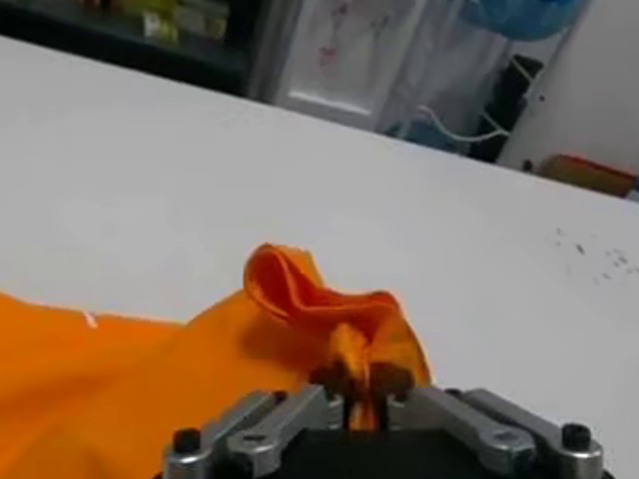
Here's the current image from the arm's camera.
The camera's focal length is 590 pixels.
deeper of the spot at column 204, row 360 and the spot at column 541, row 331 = The spot at column 541, row 331
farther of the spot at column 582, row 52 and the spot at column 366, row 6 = The spot at column 582, row 52
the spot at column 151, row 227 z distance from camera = 43.2 cm
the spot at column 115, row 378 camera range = 28.3 cm
